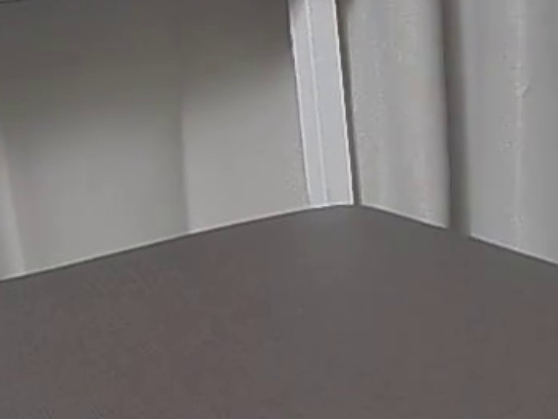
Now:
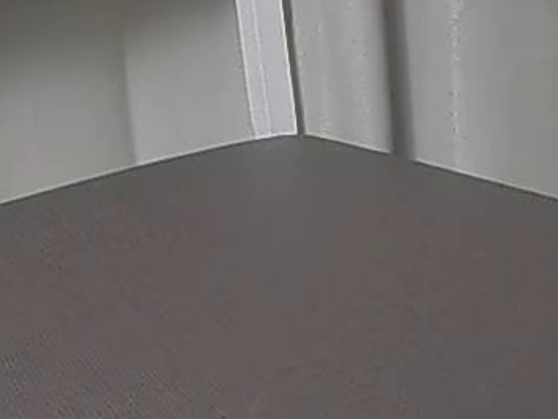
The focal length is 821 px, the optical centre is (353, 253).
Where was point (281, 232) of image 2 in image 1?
[340, 313]
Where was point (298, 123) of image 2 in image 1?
[354, 193]
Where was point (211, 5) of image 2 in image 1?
[270, 71]
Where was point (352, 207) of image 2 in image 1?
[410, 285]
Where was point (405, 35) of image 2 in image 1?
[464, 109]
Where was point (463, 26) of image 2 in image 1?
[525, 103]
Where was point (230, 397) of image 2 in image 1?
out of view
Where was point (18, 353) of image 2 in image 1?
out of view
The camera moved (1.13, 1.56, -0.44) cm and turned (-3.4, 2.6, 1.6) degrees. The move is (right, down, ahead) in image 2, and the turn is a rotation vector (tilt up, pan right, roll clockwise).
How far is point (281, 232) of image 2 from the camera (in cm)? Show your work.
Same point in image 1: (340, 313)
Lens distortion: small
With the camera's turn undone = (340, 313) rotated by (3.4, -2.6, -1.6) degrees = (304, 265)
Parallax in y = 265 - 232 = 33 px
Pixels from centre = 265 - 253 = 12 px
Depth = (focal length * move down - pixels from centre * move ahead) / parallax = (821 * 1.56 - 12 * (-0.44)) / 33 = (1280.76 - (-5.28)) / 33 = 1286.04 / 33 = 39.0 cm
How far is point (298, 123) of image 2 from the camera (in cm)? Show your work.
Same point in image 1: (354, 193)
Lens distortion: small
With the camera's turn undone = (354, 193) rotated by (3.4, -2.6, -1.6) degrees = (314, 144)
Parallax in y = 144 - 123 = 21 px
Pixels from centre = 144 - 253 = -109 px
Depth = (focal length * move down - pixels from centre * move ahead) / parallax = (821 * 1.56 - (-109) * (-0.44)) / 21 = (1280.76 - 47.96) / 21 = 1232.8 / 21 = 58.7 cm
